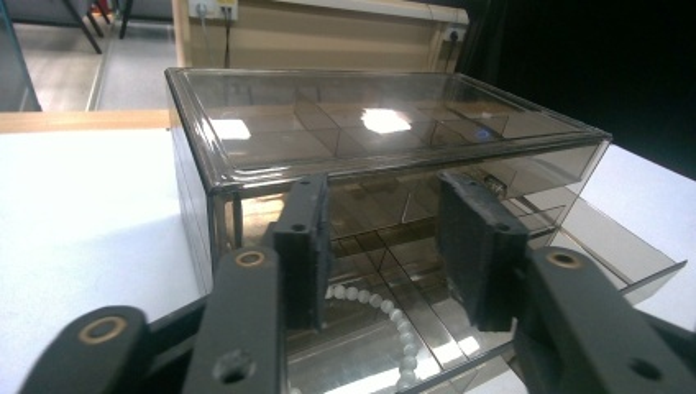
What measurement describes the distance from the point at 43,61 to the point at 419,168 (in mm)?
2962

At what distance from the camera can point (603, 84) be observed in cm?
105.6

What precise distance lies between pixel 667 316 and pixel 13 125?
55.8 cm

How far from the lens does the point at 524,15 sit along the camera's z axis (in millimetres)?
1273

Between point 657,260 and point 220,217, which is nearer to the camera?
point 220,217

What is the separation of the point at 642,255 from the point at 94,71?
279.5 centimetres

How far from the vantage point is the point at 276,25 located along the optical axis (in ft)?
4.42

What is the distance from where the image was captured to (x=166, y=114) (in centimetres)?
41.0

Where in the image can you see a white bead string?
(394, 316)

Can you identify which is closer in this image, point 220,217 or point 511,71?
point 220,217

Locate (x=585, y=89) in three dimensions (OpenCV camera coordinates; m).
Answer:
(0.739, -0.337, 1.103)

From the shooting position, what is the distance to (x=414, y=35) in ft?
5.17

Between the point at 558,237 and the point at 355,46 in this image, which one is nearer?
the point at 558,237

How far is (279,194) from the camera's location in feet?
0.35

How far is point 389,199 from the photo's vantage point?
149 mm

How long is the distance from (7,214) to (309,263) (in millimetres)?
263

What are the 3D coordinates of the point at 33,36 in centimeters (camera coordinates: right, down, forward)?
(-233.1, -118.8, 262.6)

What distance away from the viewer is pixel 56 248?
212mm
